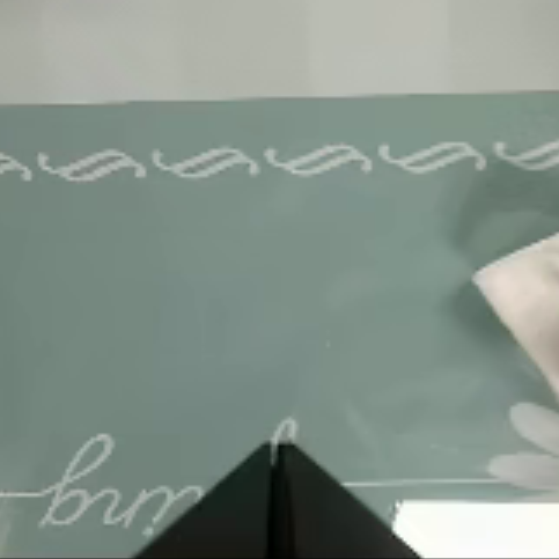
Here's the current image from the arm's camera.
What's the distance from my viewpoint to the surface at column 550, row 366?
27.8 centimetres
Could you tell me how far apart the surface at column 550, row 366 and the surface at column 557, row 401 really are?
2.3 centimetres
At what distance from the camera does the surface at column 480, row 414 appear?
29.4 centimetres
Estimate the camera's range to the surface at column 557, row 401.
29.4 centimetres
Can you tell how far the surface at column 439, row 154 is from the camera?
26.5 centimetres
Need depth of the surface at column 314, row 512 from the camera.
14.9 centimetres
